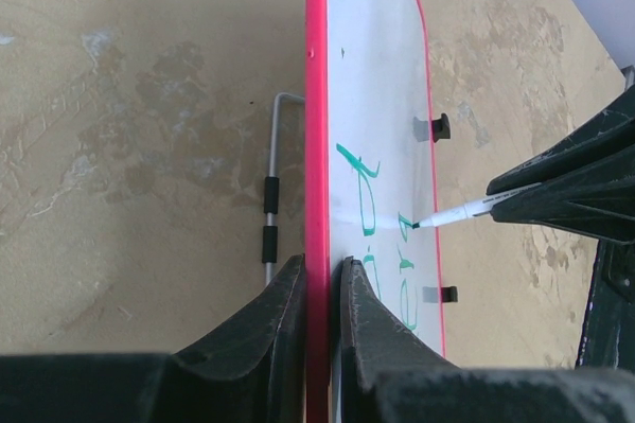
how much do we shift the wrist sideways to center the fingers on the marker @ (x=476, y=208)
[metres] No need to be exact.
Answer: right by 0.08 metres
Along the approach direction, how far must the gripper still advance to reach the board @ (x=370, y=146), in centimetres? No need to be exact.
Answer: 6 centimetres
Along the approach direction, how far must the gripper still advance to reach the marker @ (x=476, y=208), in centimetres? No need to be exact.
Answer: 9 centimetres
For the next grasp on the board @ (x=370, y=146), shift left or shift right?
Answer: right
